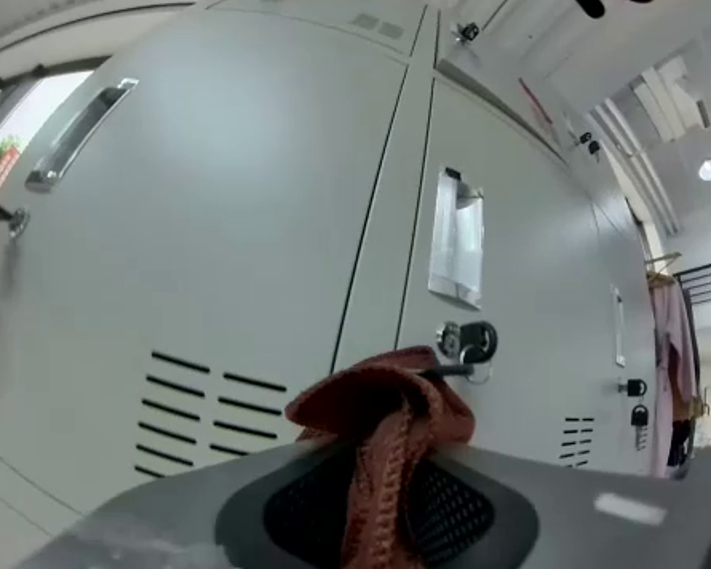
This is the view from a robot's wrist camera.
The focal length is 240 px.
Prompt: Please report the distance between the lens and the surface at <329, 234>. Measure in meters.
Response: It's 0.132 meters away.

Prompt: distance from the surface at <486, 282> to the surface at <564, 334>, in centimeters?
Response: It comes to 10.7 centimeters.

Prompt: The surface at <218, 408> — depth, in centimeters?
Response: 9.2 centimeters from the camera.

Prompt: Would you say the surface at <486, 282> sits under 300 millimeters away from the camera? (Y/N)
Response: Y

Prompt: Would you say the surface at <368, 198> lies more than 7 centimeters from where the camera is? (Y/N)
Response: Y

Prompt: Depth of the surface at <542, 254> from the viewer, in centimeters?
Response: Looks like 18.8 centimeters.

